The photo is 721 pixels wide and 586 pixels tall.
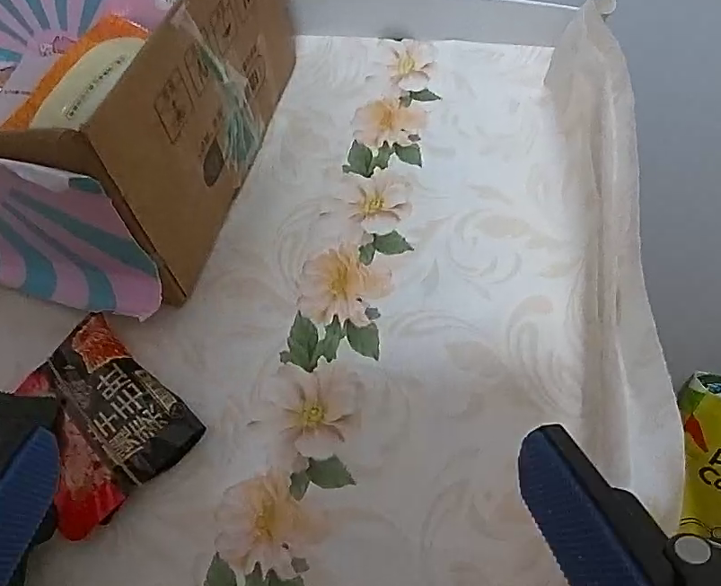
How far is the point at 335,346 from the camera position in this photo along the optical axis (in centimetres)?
21.1

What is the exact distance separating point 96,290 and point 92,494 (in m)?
0.09

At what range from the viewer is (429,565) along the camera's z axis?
0.543 ft

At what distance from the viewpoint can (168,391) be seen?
19.7 cm

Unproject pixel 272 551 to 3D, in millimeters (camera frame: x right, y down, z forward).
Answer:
(-28, 88, 172)

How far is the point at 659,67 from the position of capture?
0.30 m

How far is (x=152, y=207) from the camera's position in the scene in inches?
7.20

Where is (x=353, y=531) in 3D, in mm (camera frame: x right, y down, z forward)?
(-1, 80, 174)

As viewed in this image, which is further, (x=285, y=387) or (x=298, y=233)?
(x=298, y=233)

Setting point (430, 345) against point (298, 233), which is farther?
point (298, 233)

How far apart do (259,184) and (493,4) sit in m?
0.16

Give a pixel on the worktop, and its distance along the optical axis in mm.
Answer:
(464, 309), 214 mm

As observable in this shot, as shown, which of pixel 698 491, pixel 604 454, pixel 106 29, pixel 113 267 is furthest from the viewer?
pixel 698 491

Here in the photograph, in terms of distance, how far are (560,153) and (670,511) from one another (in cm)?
17.0

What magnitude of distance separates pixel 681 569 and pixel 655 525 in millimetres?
11

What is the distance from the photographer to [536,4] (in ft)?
0.84

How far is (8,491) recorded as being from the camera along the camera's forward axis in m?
0.08

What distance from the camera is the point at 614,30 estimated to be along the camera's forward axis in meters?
0.29
